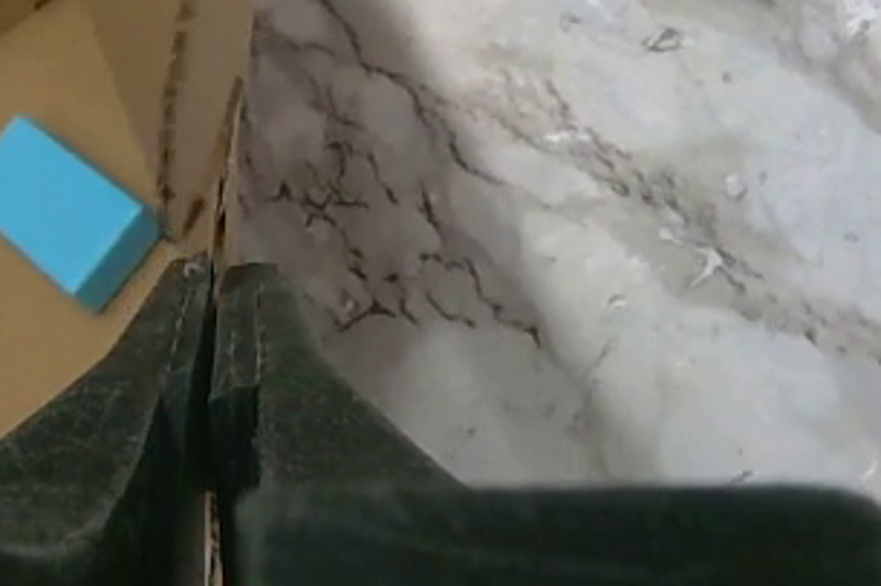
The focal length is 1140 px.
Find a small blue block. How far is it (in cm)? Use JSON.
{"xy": [33, 191], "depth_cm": 30.6}
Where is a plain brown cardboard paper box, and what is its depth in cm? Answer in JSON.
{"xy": [47, 41], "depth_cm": 34.0}
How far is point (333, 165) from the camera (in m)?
0.31
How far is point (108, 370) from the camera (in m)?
0.10
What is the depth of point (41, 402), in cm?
29.6
